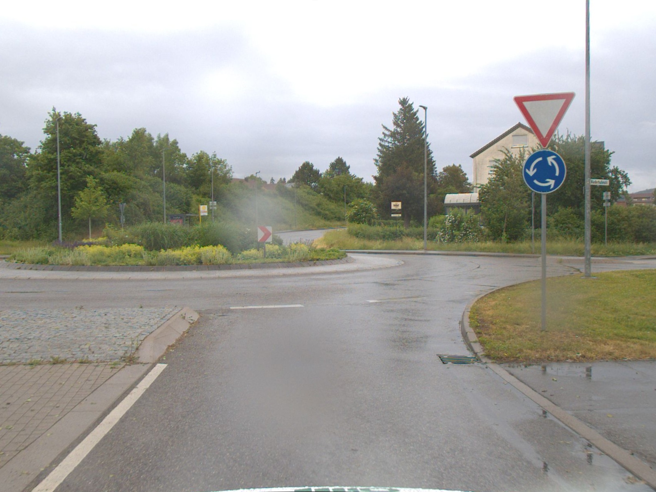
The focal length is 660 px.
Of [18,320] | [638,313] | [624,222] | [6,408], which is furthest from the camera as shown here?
[624,222]

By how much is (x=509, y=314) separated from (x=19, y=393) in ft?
24.7

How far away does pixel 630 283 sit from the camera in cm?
1636

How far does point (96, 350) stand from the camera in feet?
26.2

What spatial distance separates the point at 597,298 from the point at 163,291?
30.9 ft

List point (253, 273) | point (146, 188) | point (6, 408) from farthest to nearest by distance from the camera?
point (146, 188), point (253, 273), point (6, 408)

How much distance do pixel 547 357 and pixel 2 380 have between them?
6.30 m

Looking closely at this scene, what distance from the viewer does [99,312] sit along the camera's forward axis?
35.7ft

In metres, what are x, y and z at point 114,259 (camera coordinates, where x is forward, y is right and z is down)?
(21.62, -7.04, 0.44)

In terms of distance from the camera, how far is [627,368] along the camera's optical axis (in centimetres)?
766

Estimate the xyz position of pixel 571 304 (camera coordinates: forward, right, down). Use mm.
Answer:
(11967, 4362, 996)

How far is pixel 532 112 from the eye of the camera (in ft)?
31.1

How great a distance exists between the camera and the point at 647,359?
8.18 metres

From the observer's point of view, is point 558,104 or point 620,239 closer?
point 558,104

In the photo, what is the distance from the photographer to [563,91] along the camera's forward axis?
9.40 meters

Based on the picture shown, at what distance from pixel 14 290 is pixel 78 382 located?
10.5 metres

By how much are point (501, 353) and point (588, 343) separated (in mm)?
1300

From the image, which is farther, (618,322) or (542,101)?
(618,322)

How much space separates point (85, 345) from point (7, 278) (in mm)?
12551

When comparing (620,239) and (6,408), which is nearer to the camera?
(6,408)

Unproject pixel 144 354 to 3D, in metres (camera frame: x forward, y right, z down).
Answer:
(7.91, -2.21, 1.24)

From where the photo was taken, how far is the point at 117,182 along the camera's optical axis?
62243mm

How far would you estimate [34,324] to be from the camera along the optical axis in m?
9.48
